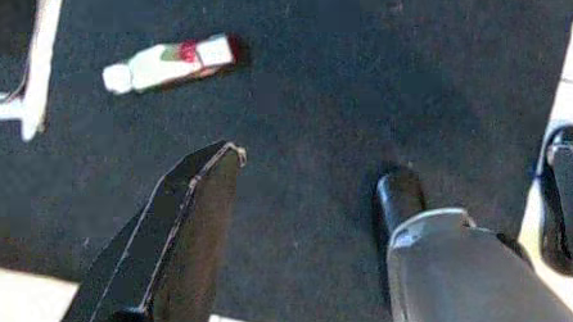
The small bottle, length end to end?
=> Approximately 162 mm
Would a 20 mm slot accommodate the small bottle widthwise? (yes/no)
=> No
